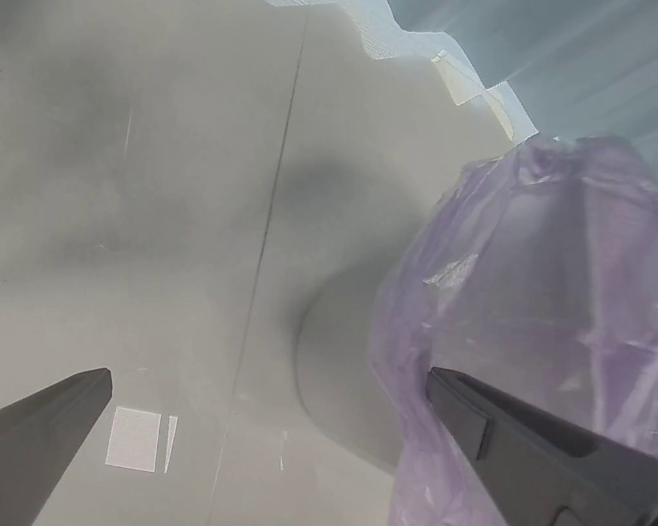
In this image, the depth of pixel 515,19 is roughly 18.2 in.
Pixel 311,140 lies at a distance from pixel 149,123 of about 6.9 in.
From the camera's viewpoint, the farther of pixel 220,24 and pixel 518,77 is pixel 518,77.
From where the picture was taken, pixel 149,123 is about 10.2 in away.
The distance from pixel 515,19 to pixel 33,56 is 27.8 in.
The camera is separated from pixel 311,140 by 14.0 in.
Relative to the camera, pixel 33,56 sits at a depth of 7.7 in.
